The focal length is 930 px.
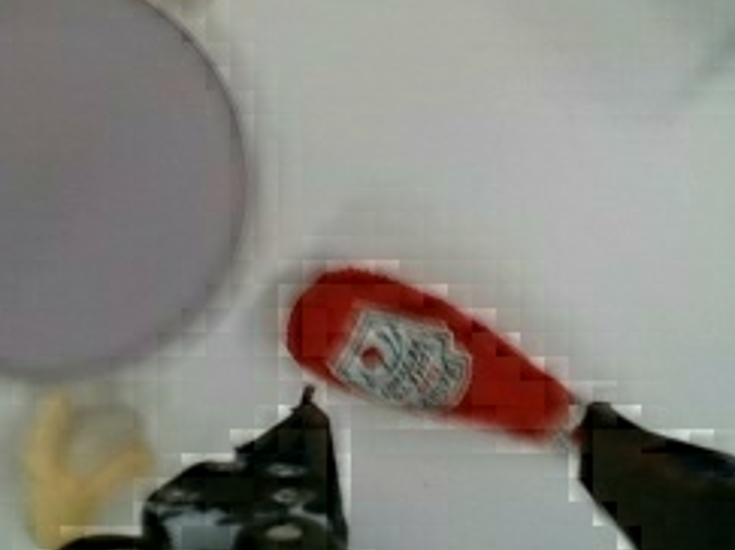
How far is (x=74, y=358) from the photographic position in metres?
0.561

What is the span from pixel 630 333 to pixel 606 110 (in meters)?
0.140

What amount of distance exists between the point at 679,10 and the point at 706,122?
72 millimetres

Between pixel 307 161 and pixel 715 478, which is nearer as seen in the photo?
pixel 715 478

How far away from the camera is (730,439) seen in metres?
0.613

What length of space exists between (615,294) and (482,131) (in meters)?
0.131

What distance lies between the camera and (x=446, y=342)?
1.860ft

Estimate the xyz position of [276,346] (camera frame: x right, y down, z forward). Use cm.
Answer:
(-5.7, 4.4, 58.2)

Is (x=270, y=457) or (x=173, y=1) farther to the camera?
(x=173, y=1)

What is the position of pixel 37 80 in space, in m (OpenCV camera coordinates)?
(-0.197, -0.117, 0.545)

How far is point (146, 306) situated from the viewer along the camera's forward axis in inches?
22.42

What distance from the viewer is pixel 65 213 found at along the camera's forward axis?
1.832 ft

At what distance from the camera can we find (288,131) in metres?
0.579

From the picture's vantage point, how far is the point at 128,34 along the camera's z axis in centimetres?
55.4

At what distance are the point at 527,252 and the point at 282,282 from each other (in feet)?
0.504

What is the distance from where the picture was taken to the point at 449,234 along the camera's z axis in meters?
0.589

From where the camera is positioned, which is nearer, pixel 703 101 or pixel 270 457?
pixel 270 457

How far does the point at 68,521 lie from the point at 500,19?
1.342 feet

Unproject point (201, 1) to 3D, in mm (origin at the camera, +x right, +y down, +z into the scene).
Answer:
(-102, -169, 570)

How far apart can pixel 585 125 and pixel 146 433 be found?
334 mm

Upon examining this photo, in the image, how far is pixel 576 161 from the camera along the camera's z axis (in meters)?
0.600
